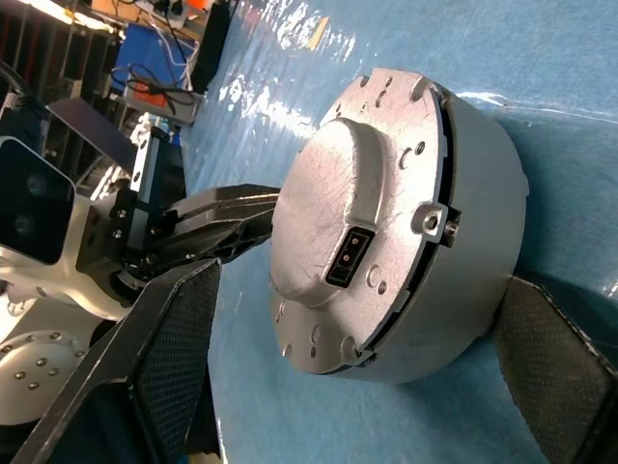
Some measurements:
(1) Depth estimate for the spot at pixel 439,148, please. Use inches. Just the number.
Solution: 3.3
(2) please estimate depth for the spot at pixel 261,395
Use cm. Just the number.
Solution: 22.9
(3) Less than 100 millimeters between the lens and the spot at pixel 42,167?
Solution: No.
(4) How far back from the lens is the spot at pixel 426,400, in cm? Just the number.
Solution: 12.1
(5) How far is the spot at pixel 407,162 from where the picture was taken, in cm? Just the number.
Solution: 9.0
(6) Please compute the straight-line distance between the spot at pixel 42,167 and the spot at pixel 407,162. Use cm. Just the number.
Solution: 15.1
